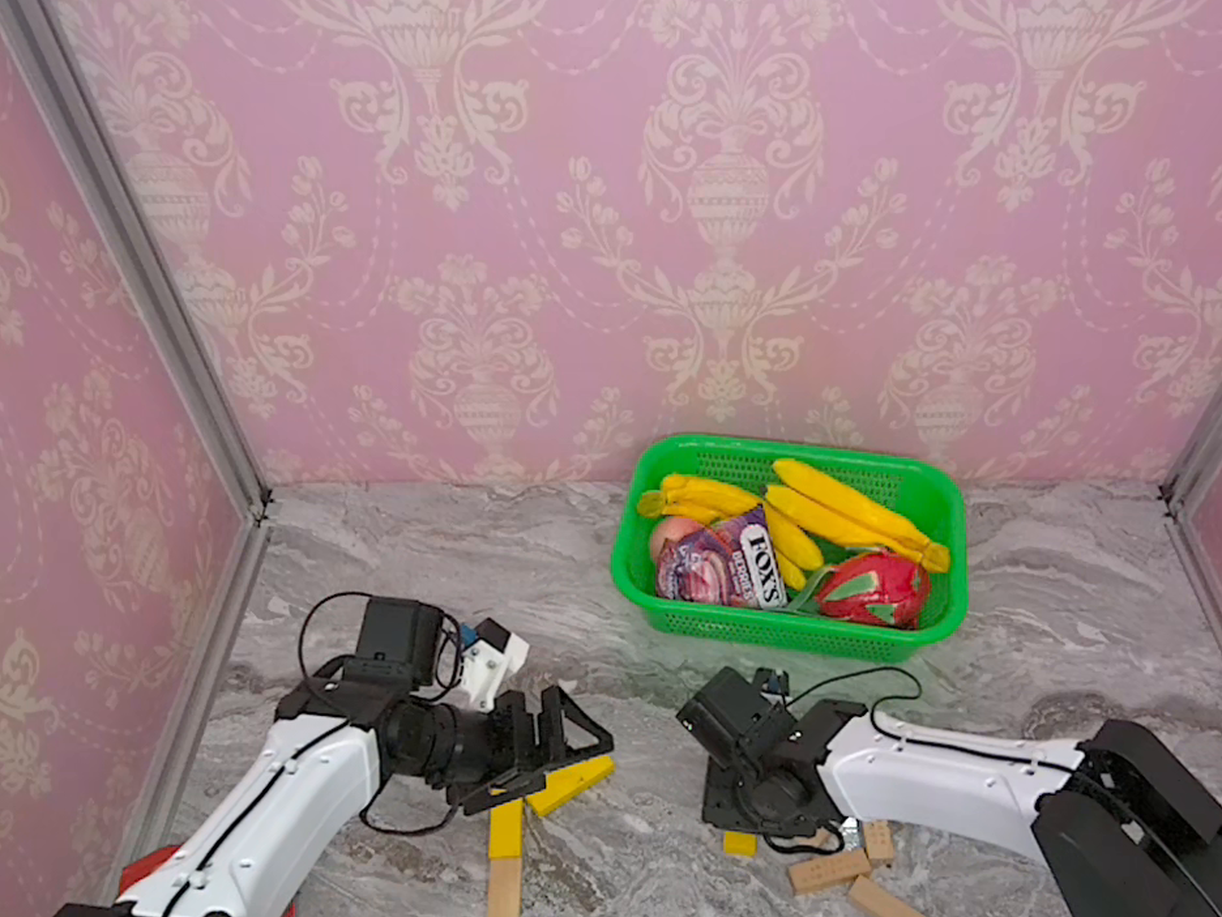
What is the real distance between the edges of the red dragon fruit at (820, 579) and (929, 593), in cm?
11.4
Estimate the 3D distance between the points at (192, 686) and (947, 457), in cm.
95.0
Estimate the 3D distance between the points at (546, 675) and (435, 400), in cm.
36.4
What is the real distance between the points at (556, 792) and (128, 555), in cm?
50.3
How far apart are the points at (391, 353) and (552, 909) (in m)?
0.639
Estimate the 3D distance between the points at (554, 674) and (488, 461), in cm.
32.6
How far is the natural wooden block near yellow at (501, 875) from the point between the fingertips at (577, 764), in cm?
15.5
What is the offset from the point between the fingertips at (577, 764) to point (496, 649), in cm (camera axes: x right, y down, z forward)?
-6.6, -10.1, -2.6
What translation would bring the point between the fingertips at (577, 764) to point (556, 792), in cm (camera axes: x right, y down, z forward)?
-3.2, 5.1, 12.5
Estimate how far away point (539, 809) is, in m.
0.951
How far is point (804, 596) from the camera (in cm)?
107.6
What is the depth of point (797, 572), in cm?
109.8
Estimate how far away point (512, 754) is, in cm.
74.2
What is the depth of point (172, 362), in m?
1.066
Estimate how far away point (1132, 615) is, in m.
1.115
